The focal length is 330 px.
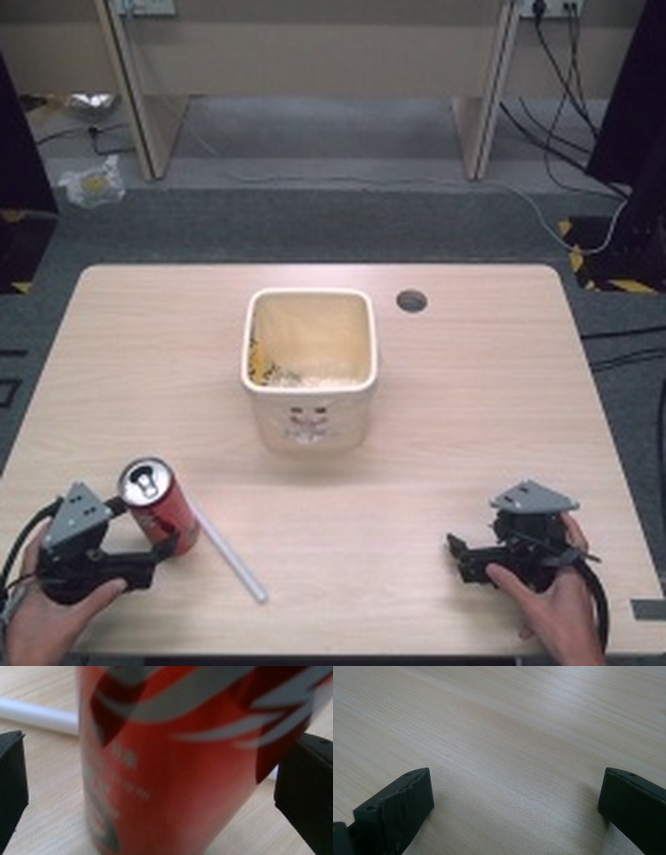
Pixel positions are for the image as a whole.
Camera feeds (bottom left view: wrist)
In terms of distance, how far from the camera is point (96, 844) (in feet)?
0.455

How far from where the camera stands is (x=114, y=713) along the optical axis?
0.070 meters

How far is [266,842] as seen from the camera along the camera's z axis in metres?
0.159

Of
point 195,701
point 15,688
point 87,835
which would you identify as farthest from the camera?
point 15,688

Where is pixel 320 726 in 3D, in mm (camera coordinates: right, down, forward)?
(89, -21, 203)

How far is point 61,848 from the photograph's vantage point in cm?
13.9

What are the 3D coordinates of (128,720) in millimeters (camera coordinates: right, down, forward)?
(-8, -9, 69)

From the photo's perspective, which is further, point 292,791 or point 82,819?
point 82,819

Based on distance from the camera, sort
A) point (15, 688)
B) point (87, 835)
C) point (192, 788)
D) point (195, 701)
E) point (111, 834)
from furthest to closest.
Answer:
point (15, 688)
point (87, 835)
point (111, 834)
point (192, 788)
point (195, 701)

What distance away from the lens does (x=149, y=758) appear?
0.250 feet

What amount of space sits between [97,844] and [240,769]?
80 mm

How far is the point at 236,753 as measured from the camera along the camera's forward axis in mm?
74

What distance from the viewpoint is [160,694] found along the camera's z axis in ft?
0.201

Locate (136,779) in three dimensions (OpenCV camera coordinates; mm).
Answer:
(-8, 5, 84)

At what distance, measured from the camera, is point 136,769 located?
0.081m

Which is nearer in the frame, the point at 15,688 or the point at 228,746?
the point at 228,746

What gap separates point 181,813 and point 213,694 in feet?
0.144

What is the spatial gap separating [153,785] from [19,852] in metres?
0.083

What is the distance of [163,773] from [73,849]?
80 millimetres

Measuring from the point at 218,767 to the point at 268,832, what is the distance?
0.096 m

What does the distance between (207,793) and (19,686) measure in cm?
14.3

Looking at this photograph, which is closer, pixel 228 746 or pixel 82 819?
pixel 228 746

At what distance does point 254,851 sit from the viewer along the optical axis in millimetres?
156
